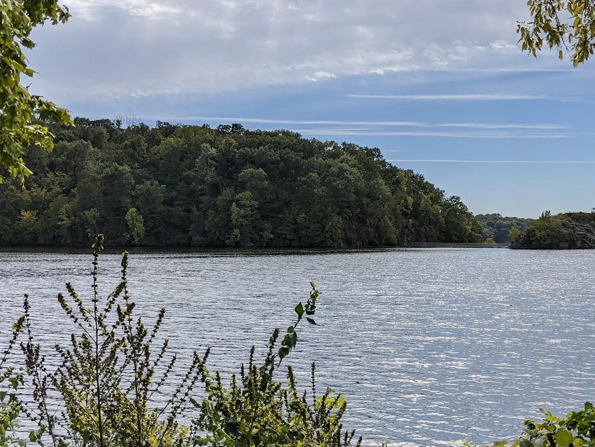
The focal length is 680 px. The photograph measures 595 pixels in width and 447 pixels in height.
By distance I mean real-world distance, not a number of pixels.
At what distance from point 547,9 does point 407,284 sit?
3838cm

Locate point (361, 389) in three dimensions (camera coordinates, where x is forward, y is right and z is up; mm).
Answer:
(15410, 1487, -3832)

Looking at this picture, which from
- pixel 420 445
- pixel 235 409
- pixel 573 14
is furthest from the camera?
pixel 420 445

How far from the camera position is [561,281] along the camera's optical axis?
174 ft

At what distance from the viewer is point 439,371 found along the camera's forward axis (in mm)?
17781

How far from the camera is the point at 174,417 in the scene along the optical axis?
4.23 m

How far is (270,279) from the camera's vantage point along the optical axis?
153 ft

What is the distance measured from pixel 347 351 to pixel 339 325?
5.62m

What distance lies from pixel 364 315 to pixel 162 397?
1633 centimetres

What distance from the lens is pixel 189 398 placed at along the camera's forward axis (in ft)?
14.5

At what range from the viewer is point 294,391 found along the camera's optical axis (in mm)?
4395

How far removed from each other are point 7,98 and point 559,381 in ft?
51.2

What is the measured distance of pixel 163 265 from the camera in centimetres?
6108

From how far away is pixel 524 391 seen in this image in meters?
15.5

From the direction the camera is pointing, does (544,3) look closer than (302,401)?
No

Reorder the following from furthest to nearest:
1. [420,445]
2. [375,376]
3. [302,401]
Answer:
[375,376]
[420,445]
[302,401]

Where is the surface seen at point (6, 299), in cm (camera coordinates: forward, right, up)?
(3191, -1336, -353)

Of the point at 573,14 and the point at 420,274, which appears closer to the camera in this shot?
the point at 573,14

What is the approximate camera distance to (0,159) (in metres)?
5.09

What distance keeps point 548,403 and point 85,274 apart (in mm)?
38619

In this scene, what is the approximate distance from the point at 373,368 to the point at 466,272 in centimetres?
4605

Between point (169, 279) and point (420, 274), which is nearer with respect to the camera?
point (169, 279)

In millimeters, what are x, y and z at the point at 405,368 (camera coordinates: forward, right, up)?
(18130, 2952, -3941)
